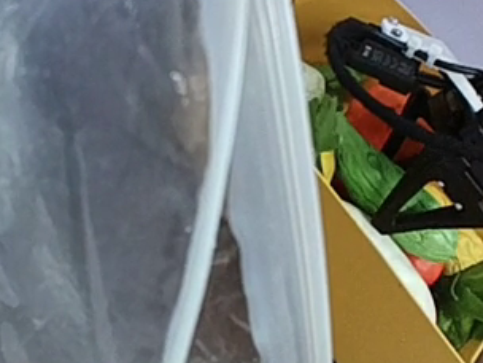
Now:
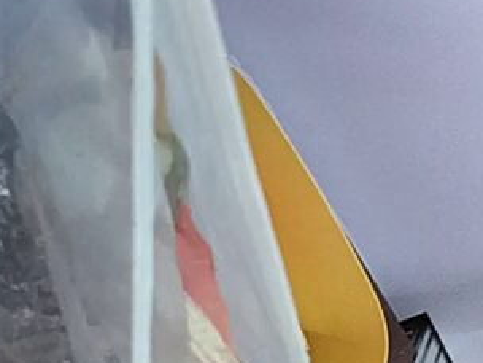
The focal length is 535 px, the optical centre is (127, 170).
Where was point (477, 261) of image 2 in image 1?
out of view
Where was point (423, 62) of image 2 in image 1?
out of view
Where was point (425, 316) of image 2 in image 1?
out of view
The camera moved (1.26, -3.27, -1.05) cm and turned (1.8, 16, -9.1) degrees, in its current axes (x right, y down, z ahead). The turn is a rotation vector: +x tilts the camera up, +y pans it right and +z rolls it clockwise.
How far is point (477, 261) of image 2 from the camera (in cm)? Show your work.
In image 1: out of view, so can't triangulate
Depth by eye ≈ 59.7 cm
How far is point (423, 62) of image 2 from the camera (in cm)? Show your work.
In image 1: out of view, so can't triangulate
Depth by eye ≈ 57.1 cm
